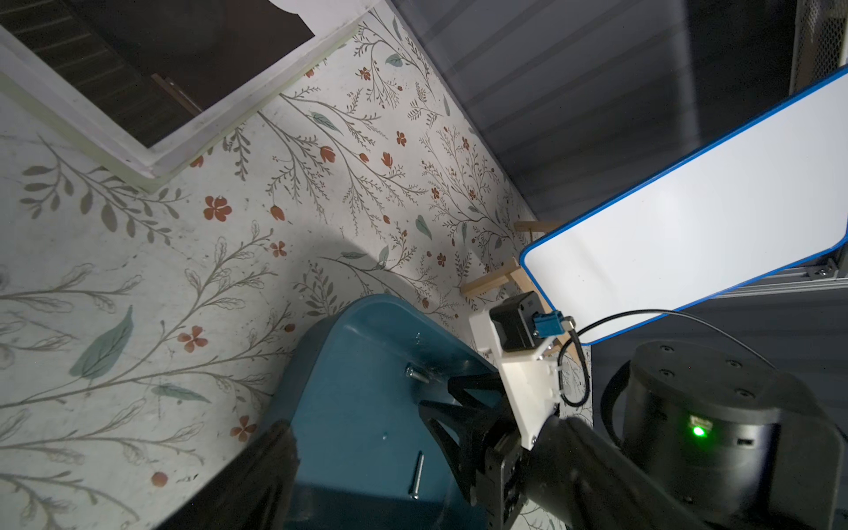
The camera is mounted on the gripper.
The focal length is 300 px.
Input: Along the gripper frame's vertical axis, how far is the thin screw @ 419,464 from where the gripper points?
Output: Down: 7.8 inches.
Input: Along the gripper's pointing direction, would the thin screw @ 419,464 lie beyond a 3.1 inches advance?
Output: Yes.
